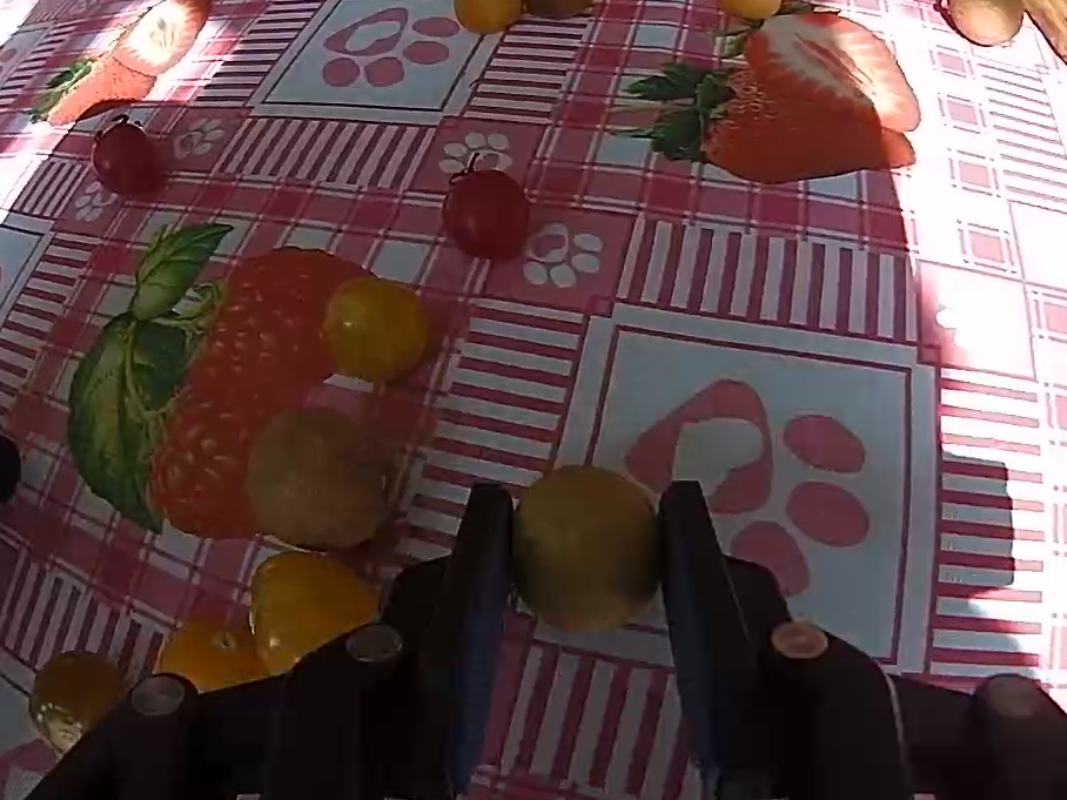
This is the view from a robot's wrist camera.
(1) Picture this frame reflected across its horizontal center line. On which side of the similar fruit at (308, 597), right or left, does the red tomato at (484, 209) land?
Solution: right
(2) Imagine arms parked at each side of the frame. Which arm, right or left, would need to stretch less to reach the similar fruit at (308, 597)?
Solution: left
